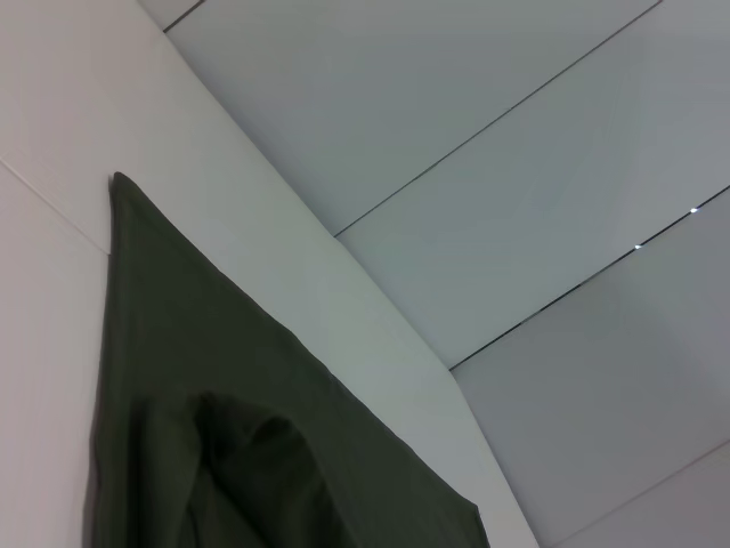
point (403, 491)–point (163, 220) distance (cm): 30.0
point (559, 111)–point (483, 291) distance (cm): 33.5
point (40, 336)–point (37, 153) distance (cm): 14.5
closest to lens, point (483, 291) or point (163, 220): point (163, 220)
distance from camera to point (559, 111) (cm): 108.0
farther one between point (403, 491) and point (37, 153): point (403, 491)
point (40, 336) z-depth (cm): 28.8
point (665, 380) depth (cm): 108.7
